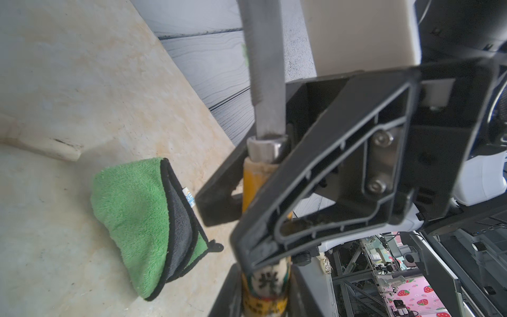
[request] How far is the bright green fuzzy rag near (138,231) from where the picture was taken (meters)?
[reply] It's 0.188m away.
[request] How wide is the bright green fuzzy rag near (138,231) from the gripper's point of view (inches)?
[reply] Just about 2.5in.
